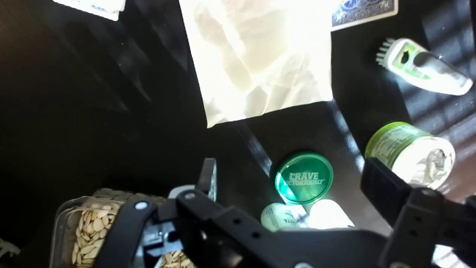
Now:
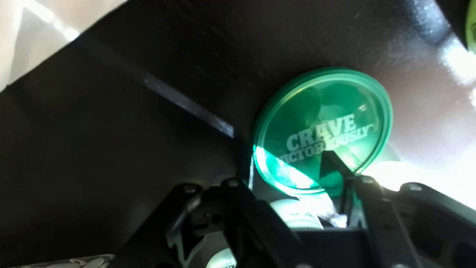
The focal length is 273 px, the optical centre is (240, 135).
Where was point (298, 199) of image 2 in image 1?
[285, 206]
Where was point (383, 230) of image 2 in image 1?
on the gripper
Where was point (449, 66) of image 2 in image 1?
[358, 166]
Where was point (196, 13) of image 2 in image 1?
[277, 122]
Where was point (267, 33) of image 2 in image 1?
[296, 134]
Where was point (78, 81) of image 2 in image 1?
[230, 130]
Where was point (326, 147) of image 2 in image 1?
[304, 183]
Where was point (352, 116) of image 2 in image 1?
[317, 173]
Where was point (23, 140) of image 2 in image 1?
[200, 144]
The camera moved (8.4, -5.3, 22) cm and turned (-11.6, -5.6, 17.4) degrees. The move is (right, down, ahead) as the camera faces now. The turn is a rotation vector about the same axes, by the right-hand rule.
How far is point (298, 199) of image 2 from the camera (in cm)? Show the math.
Match in image 1: (285, 206)
Lens distortion: small
With the camera's turn undone = (285, 206) rotated by (11.6, 5.6, -17.4) degrees = (322, 130)
Disparity in y = 130 - 199 = -69 px
Pixels from centre = 130 - 135 = -5 px
Depth = (focal length * move down - pixels from centre * move ahead) / disparity = (273 * (-5.3) - (-5) * 22) / (-69) = (-1446.9 - (-110)) / (-69) = -1336.9 / (-69) = 19.4 cm
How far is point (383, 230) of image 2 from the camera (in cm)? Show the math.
Match in image 1: it moves with the camera, so can't triangulate
Depth by eye ≈ 8.6 cm
